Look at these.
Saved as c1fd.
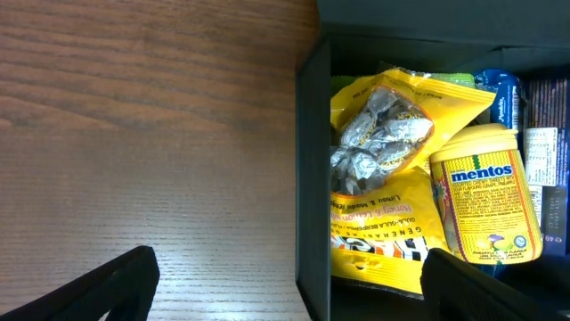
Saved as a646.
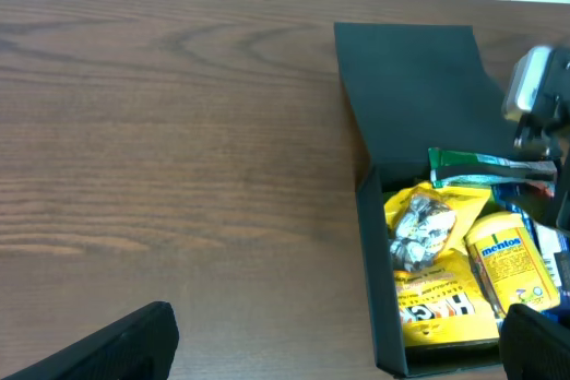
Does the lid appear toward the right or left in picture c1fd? Right
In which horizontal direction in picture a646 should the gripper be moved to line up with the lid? Right
